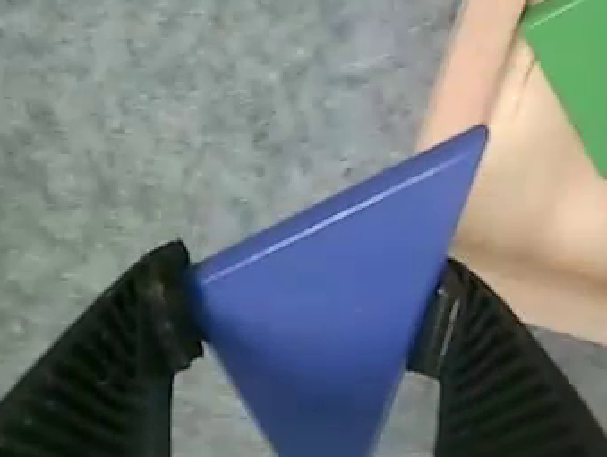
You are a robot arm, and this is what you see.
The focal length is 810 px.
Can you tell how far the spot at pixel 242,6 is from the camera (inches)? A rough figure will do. 6 in
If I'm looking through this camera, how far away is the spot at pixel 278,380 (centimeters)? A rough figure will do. 12 cm
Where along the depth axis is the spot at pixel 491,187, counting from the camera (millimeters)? 177 mm
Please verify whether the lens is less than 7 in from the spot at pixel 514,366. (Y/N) Y
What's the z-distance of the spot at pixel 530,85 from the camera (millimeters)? 160 mm
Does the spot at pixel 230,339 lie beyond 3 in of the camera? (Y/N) Y
